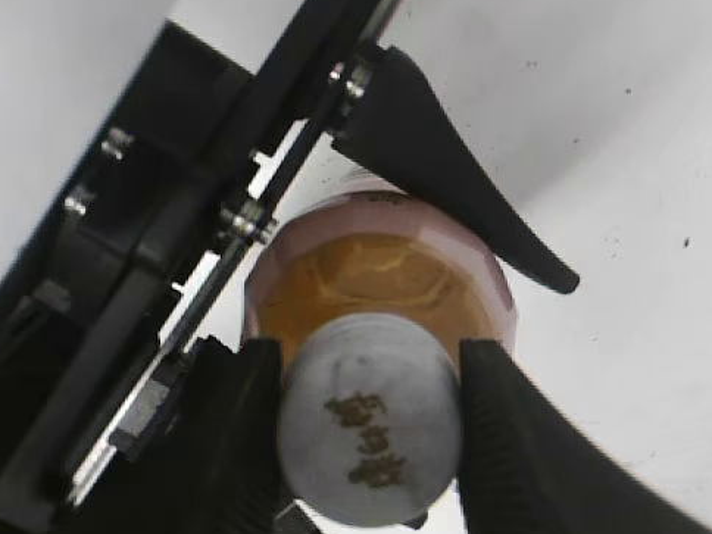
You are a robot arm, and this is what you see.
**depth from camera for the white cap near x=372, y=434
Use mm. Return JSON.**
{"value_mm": 103}

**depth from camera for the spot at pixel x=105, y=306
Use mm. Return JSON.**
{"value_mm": 142}

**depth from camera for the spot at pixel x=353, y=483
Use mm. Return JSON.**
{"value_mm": 105}

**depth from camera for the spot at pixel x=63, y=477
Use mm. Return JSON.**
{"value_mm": 167}

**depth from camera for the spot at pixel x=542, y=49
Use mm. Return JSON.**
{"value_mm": 299}

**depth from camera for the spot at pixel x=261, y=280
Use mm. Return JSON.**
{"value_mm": 153}

